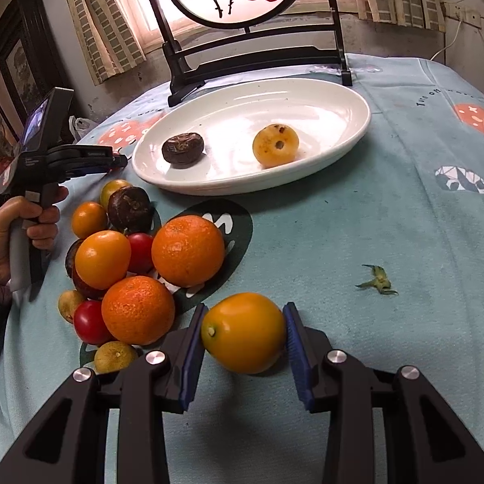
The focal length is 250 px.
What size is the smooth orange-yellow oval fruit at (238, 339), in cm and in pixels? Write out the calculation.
Real size ≈ 3.5 cm
Edge pixels: (217, 361), (275, 303)
Size in the image = sqrt((275 - 217)^2 + (361 - 303)^2) = 82 px
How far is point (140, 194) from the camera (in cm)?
20.4
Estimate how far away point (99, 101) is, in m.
1.18
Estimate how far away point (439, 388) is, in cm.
7.8
